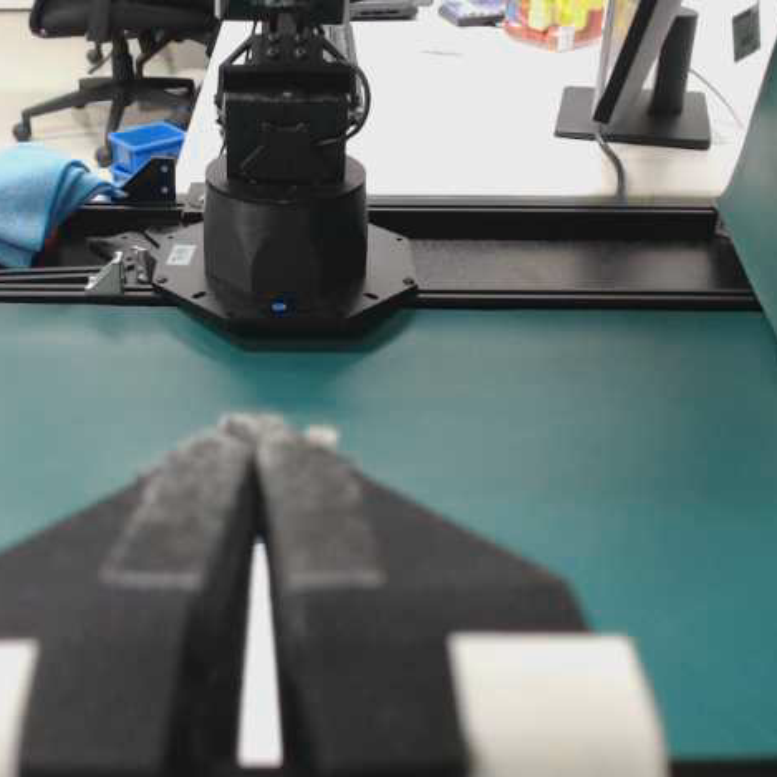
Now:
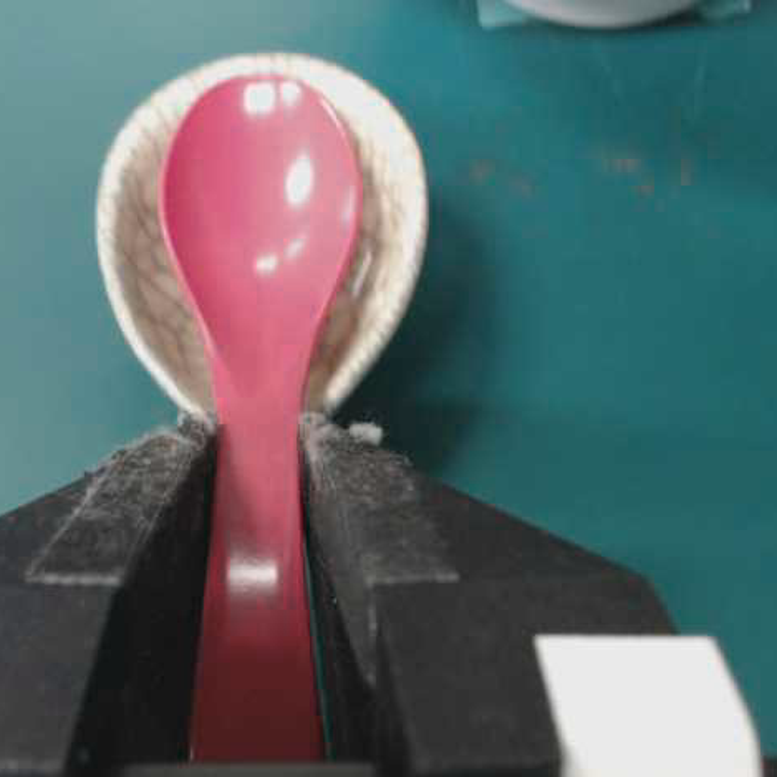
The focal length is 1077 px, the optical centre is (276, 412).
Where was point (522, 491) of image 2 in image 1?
out of view
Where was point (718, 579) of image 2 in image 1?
out of view
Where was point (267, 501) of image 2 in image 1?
out of view
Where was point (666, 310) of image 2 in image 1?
out of view
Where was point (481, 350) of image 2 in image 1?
out of view
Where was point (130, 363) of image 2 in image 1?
out of view
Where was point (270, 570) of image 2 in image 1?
out of view
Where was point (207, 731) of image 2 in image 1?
out of view
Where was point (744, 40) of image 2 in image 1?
out of view
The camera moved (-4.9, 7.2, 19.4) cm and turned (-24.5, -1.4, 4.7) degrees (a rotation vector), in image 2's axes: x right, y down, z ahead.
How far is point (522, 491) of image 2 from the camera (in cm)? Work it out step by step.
In image 1: out of view, so can't triangulate
Depth by eye ≈ 19.9 cm
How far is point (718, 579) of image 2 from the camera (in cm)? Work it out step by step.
In image 1: out of view, so can't triangulate
Depth by eye ≈ 18.7 cm
